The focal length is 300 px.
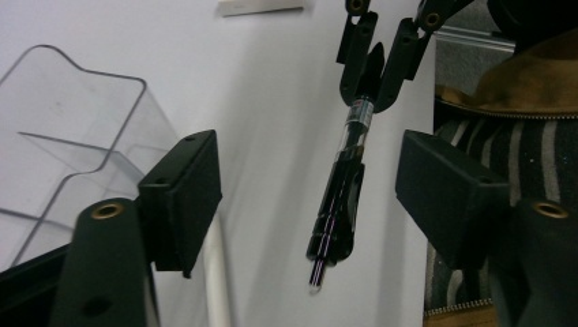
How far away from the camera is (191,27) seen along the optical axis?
0.306m

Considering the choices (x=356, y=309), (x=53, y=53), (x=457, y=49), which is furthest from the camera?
(x=457, y=49)

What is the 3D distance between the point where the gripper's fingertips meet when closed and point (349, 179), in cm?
1.8

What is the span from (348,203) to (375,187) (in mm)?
117

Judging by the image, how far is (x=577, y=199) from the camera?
0.611ft

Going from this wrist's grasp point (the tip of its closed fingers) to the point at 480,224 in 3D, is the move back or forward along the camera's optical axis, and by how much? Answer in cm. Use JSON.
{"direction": "back", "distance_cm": 3.9}

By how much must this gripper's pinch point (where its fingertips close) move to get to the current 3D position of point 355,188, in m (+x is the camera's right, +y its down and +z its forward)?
(0.017, 0.008, 0.010)

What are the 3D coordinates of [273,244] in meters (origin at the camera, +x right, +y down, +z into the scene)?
(-0.011, 0.057, 0.207)

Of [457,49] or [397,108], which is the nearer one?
[397,108]

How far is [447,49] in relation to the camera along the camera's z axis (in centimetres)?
122.1

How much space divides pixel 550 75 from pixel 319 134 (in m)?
0.204

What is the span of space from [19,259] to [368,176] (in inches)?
7.94

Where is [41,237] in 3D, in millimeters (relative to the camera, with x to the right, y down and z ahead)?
(-96, 29, 114)

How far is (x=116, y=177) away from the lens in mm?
150

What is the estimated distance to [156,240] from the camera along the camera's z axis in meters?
0.077

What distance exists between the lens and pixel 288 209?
0.717ft

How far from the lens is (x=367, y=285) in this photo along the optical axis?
19.5 centimetres

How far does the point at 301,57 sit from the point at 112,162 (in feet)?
0.651

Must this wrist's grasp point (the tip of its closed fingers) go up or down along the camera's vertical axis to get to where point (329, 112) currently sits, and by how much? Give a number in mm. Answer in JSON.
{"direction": "up", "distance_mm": 46}

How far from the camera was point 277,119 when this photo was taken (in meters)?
0.253

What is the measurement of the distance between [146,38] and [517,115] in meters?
0.352

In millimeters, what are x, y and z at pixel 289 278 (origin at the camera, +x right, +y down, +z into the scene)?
(0, 77, 197)

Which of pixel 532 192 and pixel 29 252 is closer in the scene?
pixel 29 252

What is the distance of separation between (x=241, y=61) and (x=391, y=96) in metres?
0.180

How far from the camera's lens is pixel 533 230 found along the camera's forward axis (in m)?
0.061

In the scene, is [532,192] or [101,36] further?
[101,36]

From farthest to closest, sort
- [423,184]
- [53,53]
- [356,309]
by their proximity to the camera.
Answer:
[356,309] > [53,53] > [423,184]
